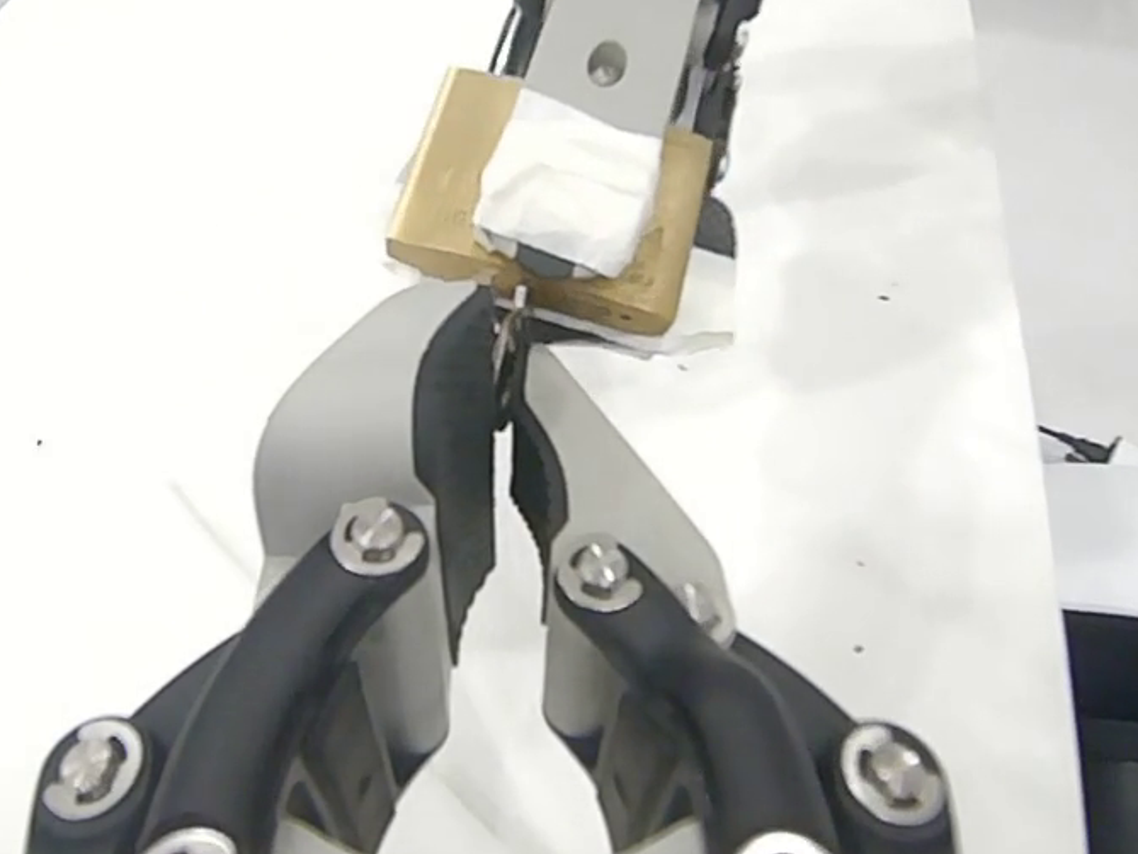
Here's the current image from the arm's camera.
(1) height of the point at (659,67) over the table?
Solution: Its height is 21.1cm.
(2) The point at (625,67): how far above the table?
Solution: It's 21.0cm up.
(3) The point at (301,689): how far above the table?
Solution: Its height is 20.3cm.
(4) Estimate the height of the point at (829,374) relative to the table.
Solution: Its height is 0.0cm.
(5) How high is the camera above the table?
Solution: The camera is at 28.0cm.
